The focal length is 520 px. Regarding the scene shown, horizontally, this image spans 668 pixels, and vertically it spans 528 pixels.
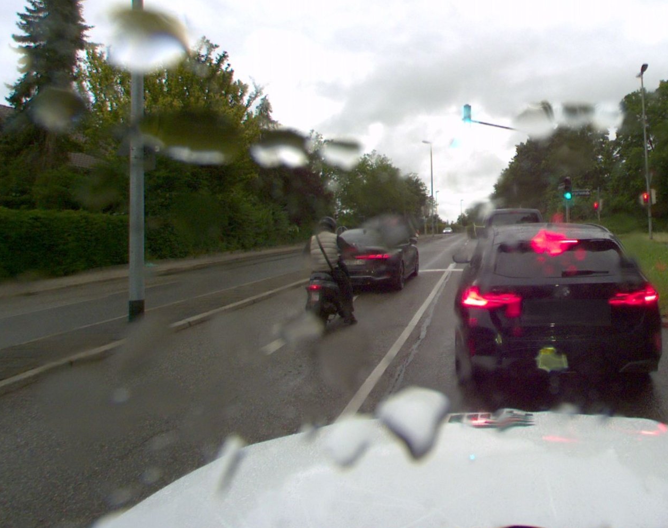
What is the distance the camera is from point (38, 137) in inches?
1231

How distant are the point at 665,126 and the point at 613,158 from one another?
335 inches

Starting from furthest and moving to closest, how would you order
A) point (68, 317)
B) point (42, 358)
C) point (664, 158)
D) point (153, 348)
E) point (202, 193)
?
point (664, 158), point (202, 193), point (68, 317), point (153, 348), point (42, 358)

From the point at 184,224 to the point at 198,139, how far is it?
4330 millimetres

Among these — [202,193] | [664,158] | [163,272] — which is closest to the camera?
[163,272]

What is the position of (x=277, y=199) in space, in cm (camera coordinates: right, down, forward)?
(-387, -511, 4314)

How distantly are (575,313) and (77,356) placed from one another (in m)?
5.80

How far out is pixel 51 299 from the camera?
15.4 m

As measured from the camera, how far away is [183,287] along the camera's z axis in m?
15.7

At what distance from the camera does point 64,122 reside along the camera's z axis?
99.0 ft

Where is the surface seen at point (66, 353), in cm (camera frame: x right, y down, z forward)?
(-288, 97, 725)

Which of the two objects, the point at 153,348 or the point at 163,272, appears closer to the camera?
the point at 153,348

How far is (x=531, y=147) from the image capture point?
6128 centimetres

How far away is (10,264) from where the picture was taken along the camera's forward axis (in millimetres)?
19148

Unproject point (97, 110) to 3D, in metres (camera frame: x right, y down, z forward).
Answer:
(-10.38, -7.22, 27.79)

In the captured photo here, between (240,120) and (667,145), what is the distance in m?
34.2

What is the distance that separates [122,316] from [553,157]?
2126 inches

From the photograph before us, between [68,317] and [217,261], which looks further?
[217,261]

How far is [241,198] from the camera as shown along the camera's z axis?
34.3m

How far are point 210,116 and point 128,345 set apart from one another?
73.3 feet

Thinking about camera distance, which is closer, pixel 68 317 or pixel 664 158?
pixel 68 317

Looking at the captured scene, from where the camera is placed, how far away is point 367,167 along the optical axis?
8079 cm

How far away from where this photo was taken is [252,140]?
30.9 meters
